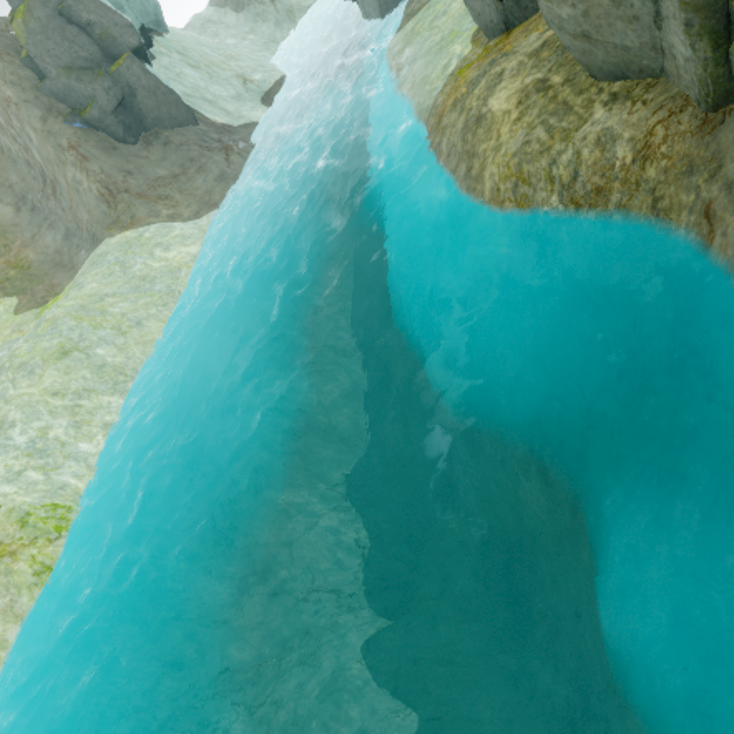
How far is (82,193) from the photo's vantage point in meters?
33.5

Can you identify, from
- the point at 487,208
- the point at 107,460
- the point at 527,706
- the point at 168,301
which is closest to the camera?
the point at 487,208

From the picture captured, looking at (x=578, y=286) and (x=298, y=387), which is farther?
(x=298, y=387)

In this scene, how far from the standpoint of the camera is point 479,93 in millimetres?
13487

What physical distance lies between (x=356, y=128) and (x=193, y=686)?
33.2m

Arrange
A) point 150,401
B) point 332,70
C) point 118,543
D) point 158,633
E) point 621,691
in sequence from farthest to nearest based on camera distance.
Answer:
point 332,70 → point 150,401 → point 118,543 → point 158,633 → point 621,691

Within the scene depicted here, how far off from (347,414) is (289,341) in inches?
192

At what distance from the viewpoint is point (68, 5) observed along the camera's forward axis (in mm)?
31578

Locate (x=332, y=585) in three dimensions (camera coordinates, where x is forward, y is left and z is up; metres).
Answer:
(17.52, 1.09, -7.22)

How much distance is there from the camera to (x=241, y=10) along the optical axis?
57.0 meters

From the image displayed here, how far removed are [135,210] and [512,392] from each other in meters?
27.9

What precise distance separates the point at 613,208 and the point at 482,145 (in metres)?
4.23

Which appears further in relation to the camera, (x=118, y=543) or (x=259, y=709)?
(x=118, y=543)

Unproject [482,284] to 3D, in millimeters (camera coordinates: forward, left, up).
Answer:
(12885, -2840, 2000)

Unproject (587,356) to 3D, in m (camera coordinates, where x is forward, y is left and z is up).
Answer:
(10.59, -4.47, 0.22)

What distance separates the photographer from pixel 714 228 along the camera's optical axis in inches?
289

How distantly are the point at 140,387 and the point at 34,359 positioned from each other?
5.00 meters

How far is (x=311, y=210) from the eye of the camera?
31.7 m

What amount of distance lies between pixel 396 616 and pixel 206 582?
6.44 m

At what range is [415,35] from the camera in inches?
885

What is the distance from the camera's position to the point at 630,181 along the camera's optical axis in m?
8.82

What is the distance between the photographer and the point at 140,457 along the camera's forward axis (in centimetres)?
2129

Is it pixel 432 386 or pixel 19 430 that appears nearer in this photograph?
pixel 432 386
